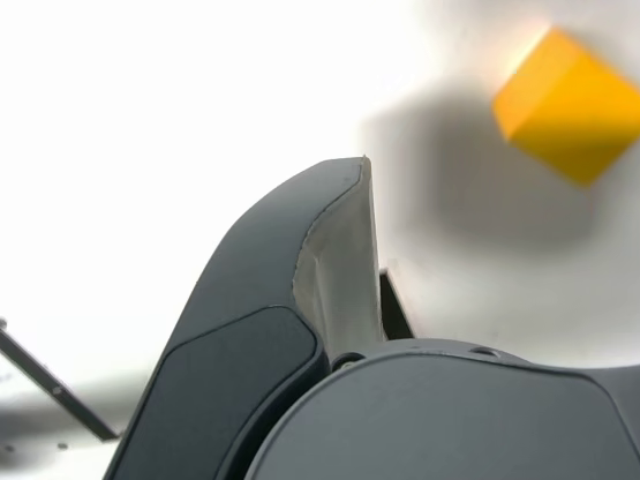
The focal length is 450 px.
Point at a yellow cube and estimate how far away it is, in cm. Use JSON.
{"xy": [565, 107], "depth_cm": 15.9}
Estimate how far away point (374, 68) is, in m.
0.196
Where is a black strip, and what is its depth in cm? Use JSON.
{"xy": [67, 404], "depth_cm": 34.7}
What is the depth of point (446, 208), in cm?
23.1
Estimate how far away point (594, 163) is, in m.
0.168
